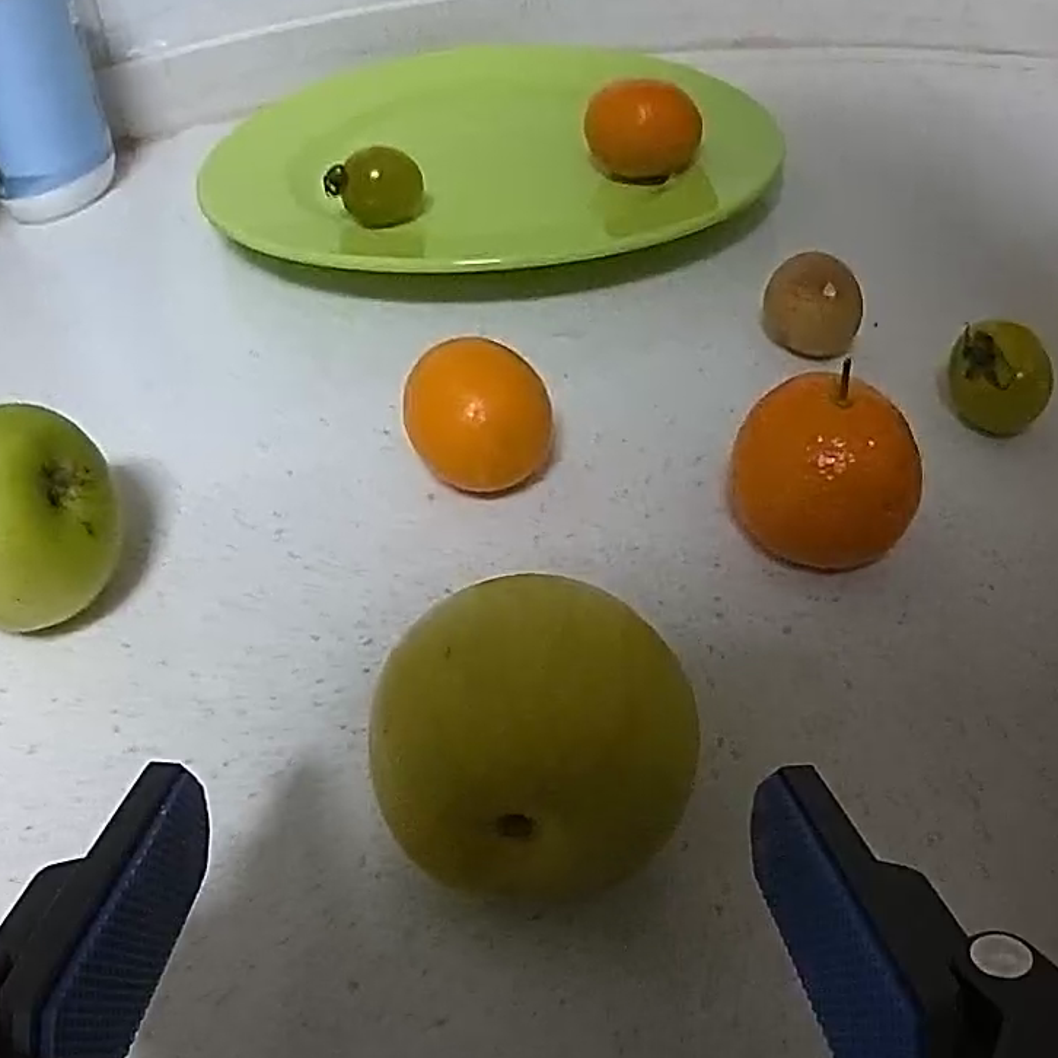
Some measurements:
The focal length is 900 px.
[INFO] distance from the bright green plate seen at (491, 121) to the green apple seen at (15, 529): 28 centimeters.
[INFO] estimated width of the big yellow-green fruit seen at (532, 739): 5 centimeters.
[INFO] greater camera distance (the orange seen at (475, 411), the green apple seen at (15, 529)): The orange.
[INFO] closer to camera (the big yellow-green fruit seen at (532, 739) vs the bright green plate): The big yellow-green fruit.
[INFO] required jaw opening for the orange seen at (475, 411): 3 centimeters.
